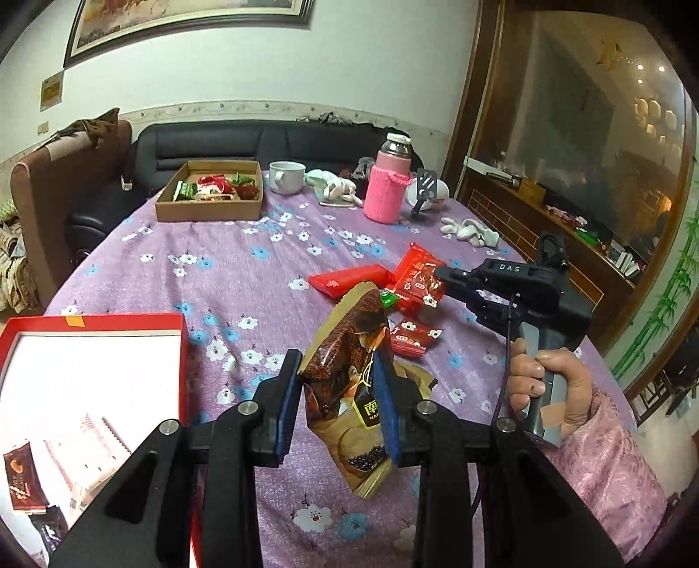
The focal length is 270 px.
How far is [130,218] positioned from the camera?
0.382 meters

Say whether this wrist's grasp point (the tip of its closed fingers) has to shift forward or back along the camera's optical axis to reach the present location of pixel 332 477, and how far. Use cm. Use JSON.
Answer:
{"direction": "forward", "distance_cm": 3.1}

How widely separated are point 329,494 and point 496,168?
5.627 ft

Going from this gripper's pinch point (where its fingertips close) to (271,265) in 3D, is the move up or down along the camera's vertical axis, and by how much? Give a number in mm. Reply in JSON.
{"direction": "up", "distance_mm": 63}

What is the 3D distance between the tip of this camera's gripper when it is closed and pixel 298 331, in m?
0.150

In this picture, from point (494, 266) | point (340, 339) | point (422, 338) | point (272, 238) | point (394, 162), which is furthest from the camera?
point (394, 162)

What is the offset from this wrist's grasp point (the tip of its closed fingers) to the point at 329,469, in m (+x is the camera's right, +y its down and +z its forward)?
(-0.005, 0.099, 0.036)

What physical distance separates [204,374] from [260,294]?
12.5 cm

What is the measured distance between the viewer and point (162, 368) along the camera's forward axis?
192 millimetres

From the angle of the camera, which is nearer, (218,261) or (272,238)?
(218,261)

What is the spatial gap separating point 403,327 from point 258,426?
9.57 inches

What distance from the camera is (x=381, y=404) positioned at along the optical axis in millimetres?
92

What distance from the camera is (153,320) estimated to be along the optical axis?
0.207m

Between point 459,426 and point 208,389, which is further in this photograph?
point 208,389

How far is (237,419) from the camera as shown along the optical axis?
7.1 cm

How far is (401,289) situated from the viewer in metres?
0.326

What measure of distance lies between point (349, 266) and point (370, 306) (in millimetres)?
261

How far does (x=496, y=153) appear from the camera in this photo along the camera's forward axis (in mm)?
1269

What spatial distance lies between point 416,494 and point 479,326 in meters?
0.241

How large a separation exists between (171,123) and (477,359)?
1.832 metres

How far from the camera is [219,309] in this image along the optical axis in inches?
10.80

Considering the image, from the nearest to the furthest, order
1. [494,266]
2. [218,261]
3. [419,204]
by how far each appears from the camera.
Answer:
[494,266]
[218,261]
[419,204]

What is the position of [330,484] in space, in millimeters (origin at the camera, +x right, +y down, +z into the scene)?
(-5, 142, 157)

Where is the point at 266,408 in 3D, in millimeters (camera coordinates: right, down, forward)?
(-23, 39, 78)

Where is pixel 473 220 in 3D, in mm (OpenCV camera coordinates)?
(307, -148, 538)

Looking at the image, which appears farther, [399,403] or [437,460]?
[399,403]

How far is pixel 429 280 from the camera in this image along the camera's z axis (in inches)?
11.85
